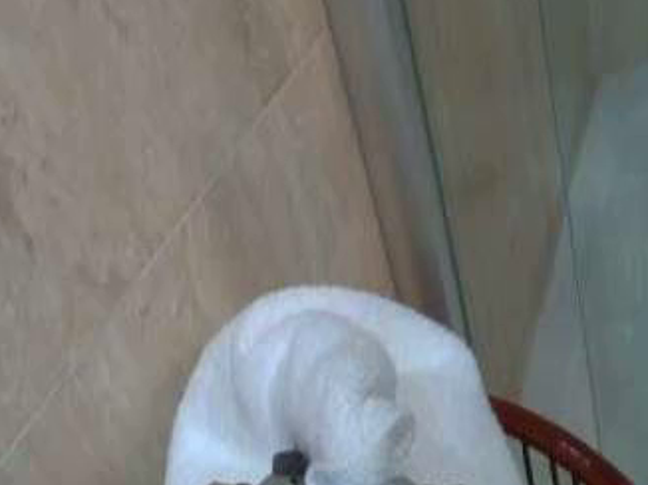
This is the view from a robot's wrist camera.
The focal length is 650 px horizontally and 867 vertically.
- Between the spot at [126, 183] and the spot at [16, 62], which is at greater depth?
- the spot at [126, 183]
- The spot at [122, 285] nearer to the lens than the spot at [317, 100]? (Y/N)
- Y
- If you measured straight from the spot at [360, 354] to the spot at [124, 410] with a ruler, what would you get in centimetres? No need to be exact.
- roughly 14 cm
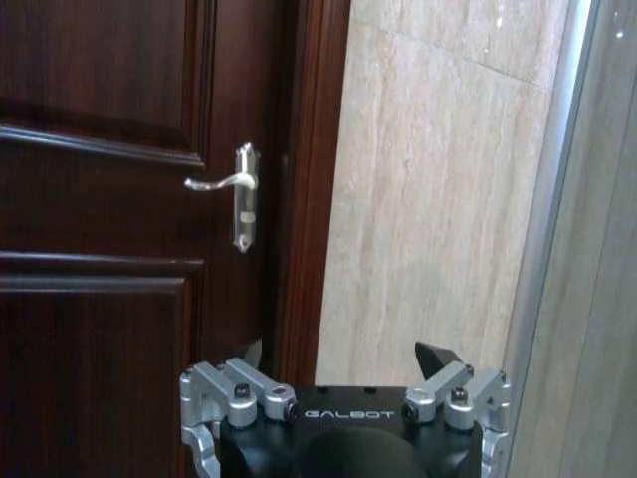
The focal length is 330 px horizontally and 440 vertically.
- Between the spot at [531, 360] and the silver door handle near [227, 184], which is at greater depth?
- the spot at [531, 360]
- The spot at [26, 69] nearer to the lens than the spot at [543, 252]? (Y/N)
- Y
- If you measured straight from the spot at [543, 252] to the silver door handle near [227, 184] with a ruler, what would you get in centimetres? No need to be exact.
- roughly 75 cm
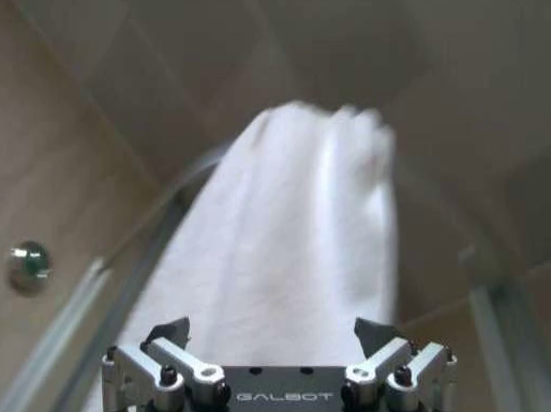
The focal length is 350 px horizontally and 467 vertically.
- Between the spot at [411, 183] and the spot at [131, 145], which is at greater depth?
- the spot at [131, 145]
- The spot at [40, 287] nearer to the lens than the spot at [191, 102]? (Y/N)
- Y
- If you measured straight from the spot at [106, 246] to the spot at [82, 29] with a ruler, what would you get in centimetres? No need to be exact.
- roughly 50 cm
